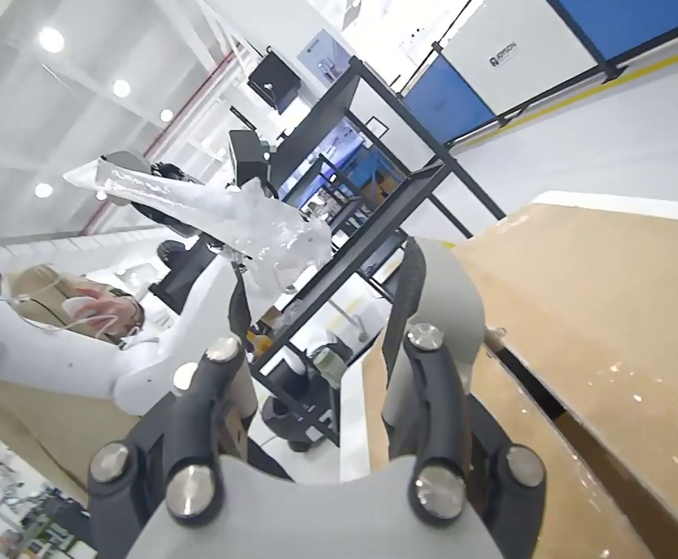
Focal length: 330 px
the point at column 630, row 337 vs the point at column 203, row 524, which is further away
Answer: the point at column 630, row 337
What's the distance to the box @ column 625, row 312 from the camera position (inches)?
Answer: 6 inches
The point at column 32, row 355 — depth (inches)?
Answer: 17 inches
how far the point at column 118, row 378 from the box @ column 625, row 312
Report lengths in inches.
Answer: 24 inches
Is the gap between the camera and the point at column 209, row 422 smaller than 3.8 inches? Return a boolean.
Answer: true
what depth is the point at column 645, row 472 at
Report lengths in inches.
Answer: 4 inches
I need to know: is the point at column 669, row 398 nearer the camera than the point at column 118, row 378 is? Return a boolean.
Answer: true
